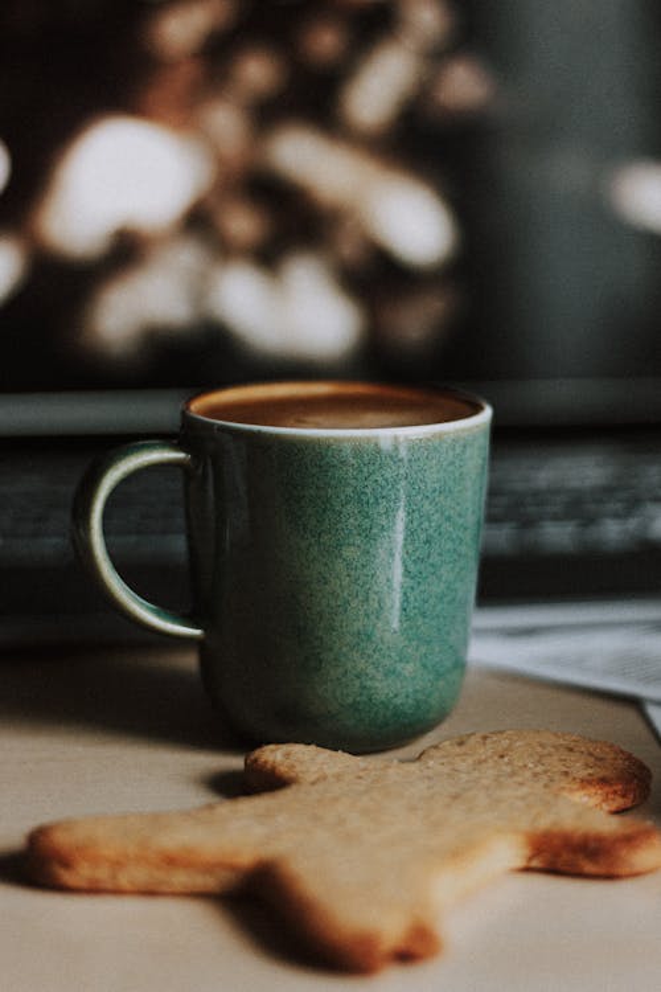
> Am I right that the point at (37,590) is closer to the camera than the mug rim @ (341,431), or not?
No.
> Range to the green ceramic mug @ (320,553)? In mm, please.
489 millimeters.
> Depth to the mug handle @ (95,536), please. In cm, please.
49.9 centimeters.
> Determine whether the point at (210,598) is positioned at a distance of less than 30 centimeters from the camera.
No.
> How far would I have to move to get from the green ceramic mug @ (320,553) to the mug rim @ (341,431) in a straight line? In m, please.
0.033 meters.
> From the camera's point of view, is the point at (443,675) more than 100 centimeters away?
No.
